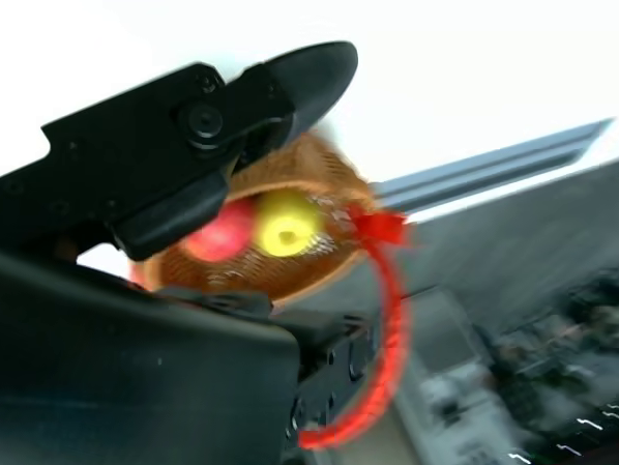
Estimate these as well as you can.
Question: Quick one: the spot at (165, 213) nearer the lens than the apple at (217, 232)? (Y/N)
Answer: Y

